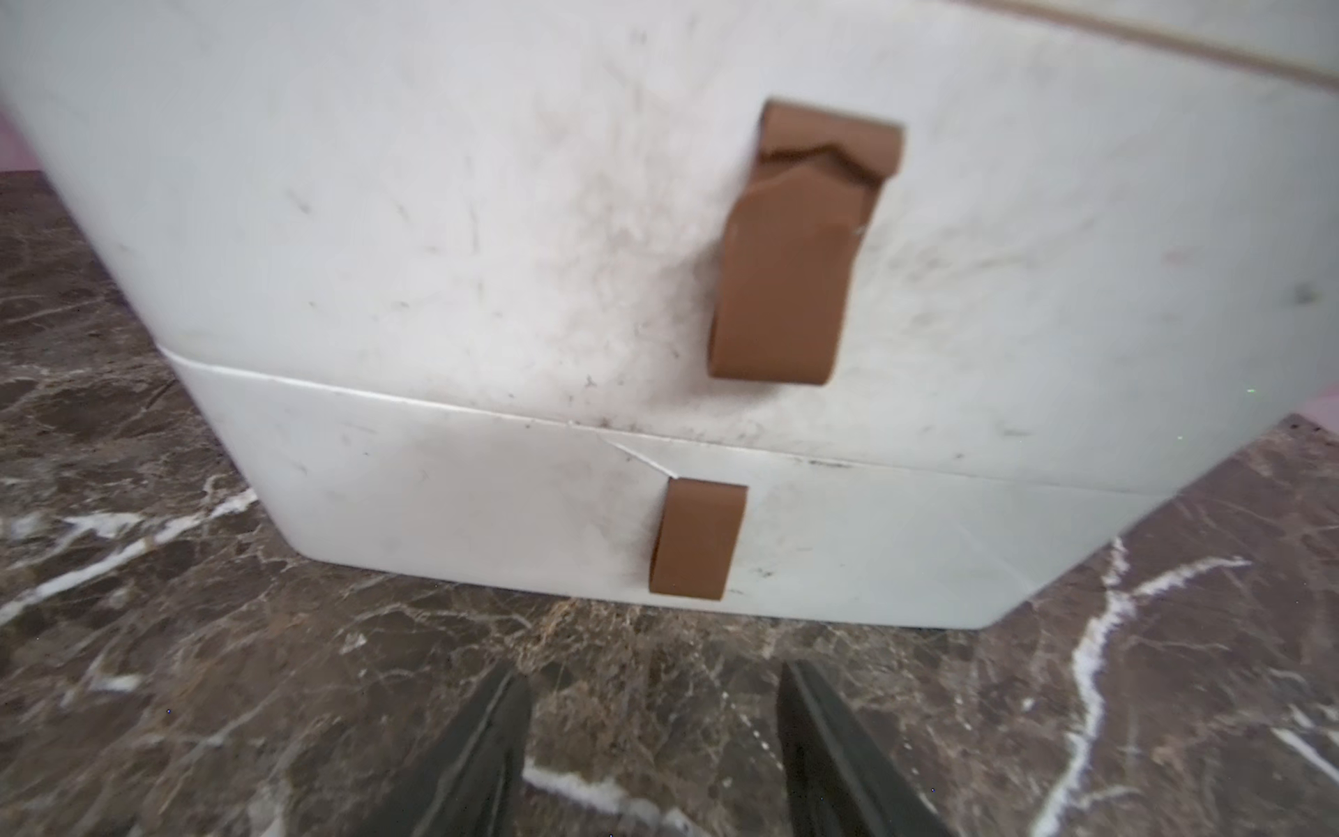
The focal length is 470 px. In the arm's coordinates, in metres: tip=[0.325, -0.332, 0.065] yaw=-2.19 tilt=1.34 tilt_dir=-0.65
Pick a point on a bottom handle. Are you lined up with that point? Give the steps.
Bottom handle: at (699, 540)
Spot straight below the gripper: (628, 760)
Gap right in the image ≈ 0.012 m
Gap up in the image ≈ 0.033 m
Image right, in the arm's axes = (cos(yaw), sin(yaw)) = (cos(-2.19), sin(-2.19)) = (-0.580, -0.814)
Image up, in the arm's axes = (-sin(yaw), cos(yaw)) = (0.814, -0.580)
Move = gap right × image right + gap up × image up = 0.012 × (-0.580, -0.814) + 0.033 × (0.814, -0.580) = (0.020, -0.029) m
Goal = tip + move = (0.325, -0.332) + (0.020, -0.029) = (0.345, -0.361) m
Distance to move = √(0.020² + (-0.029)²) = 0.035 m
Lined up (within 0.02 m)? 0.035 ≥ 0.02, so no
